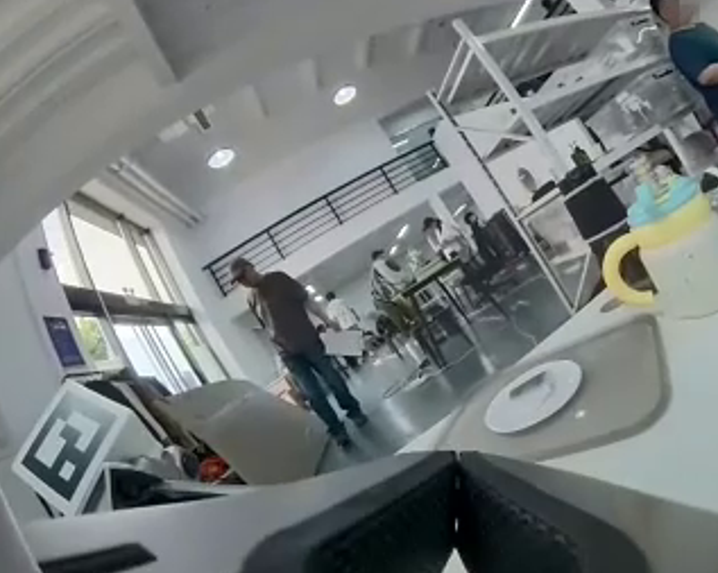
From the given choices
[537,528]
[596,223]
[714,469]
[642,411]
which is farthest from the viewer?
[596,223]

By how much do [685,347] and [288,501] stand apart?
1.348 feet

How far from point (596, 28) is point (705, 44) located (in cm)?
74.7

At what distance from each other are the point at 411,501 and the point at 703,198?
1.528ft

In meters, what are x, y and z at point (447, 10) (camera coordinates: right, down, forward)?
(0.489, -1.933, 1.982)

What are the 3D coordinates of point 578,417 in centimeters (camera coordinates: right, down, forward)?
(23.2, 15.1, 31.7)

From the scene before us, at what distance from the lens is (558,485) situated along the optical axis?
69mm

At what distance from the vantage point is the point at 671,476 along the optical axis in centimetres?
16.7

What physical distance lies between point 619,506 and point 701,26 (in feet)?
8.437

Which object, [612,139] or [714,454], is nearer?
[714,454]

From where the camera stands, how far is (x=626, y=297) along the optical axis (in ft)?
1.280

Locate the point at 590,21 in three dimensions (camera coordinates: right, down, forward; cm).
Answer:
(128.9, -166.3, 147.1)

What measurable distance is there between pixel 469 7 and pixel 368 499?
290.9 cm

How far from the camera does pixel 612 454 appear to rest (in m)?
0.234

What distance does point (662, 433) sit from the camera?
0.205 m

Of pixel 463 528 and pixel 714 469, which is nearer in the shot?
pixel 463 528

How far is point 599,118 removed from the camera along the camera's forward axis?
1.727 meters

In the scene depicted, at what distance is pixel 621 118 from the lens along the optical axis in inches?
62.63

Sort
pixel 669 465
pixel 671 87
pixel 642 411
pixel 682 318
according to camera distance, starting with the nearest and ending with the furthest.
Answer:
1. pixel 669 465
2. pixel 642 411
3. pixel 682 318
4. pixel 671 87

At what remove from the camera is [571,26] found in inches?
57.98

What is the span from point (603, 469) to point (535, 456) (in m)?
0.092

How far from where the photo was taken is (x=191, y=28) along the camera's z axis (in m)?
1.657
